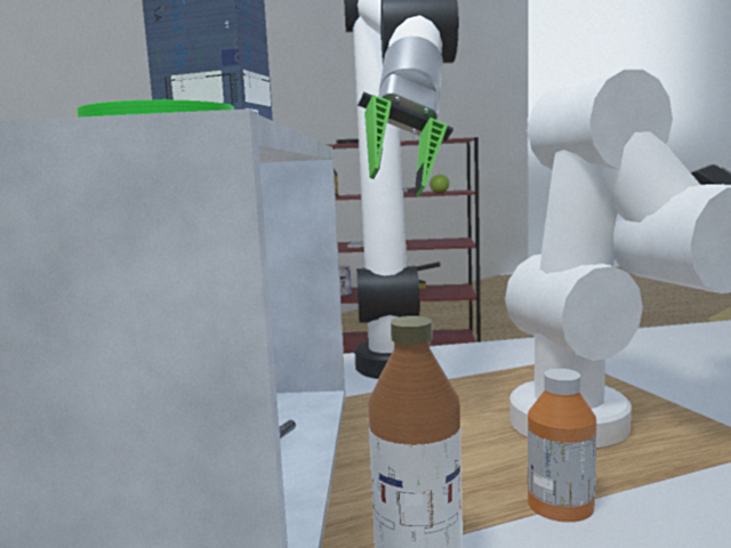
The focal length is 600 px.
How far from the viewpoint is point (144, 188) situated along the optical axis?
0.287 metres

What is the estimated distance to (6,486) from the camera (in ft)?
1.038

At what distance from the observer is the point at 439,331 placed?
111.37 inches

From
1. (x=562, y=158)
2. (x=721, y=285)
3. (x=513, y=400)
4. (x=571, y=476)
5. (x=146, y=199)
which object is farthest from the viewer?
(x=513, y=400)

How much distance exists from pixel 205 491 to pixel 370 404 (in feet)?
0.489

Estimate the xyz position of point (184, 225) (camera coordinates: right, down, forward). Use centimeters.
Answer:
(-8.8, -2.4, 29.0)

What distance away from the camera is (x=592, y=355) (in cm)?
62.8

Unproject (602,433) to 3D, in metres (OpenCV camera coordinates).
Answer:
(0.251, 0.169, 0.633)

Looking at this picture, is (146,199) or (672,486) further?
(672,486)

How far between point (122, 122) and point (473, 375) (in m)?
0.696

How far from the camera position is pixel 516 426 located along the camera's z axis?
0.684 metres

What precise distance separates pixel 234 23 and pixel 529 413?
440 mm

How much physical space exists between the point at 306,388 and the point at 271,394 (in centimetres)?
50.6

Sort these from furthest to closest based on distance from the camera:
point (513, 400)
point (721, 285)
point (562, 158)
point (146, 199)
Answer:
point (513, 400), point (562, 158), point (721, 285), point (146, 199)

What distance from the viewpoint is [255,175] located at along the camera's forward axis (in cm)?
28.7

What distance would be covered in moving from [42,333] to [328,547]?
30.4 centimetres

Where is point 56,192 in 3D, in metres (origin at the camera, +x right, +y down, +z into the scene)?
(-0.149, -0.039, 0.289)

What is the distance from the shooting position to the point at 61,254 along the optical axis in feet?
0.964

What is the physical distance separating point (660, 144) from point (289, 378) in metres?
0.521

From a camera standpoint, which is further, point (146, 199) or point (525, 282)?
point (525, 282)

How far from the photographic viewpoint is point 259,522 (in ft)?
1.037

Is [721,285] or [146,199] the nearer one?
[146,199]

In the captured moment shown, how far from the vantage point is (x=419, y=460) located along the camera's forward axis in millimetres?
414
